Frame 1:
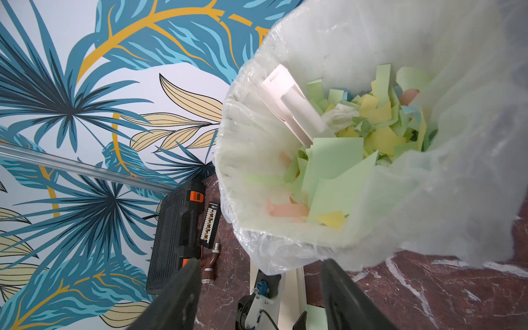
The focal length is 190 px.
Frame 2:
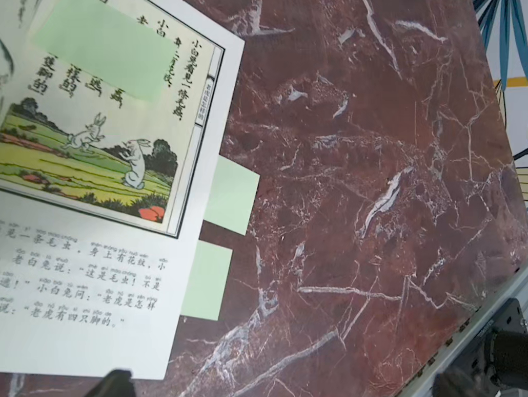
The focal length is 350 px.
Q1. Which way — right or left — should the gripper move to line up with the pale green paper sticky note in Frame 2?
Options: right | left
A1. left

